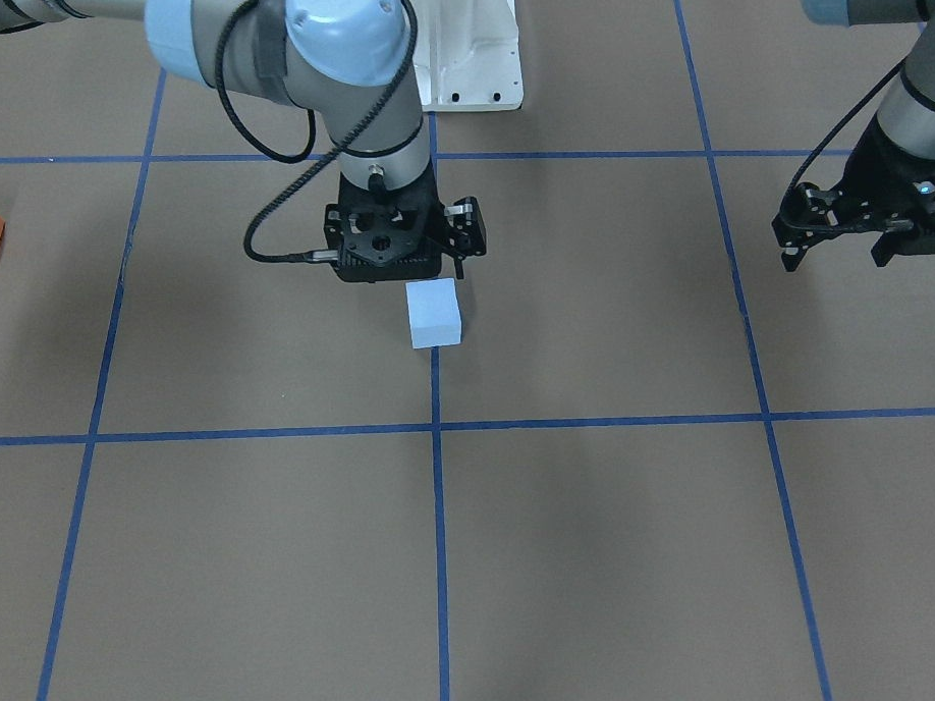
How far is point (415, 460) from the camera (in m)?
0.816
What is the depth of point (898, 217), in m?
0.609
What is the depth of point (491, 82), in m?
1.039
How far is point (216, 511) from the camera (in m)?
0.782
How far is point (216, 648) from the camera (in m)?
0.725
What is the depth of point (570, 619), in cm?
75.1
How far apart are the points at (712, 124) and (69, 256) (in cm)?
91.5
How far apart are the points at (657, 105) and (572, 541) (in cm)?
65.9
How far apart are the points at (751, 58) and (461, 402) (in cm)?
73.7
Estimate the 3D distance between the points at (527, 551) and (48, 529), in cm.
52.3
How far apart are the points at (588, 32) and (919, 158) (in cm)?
70.0
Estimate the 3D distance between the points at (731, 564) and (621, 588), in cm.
12.8
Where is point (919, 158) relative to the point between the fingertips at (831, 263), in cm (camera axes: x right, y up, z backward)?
-1.4, 6.2, 16.3
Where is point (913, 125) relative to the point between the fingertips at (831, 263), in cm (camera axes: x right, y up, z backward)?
-2.6, 8.2, 17.6
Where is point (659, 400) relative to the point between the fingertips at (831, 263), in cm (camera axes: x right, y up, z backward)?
-12.9, -15.0, -16.6
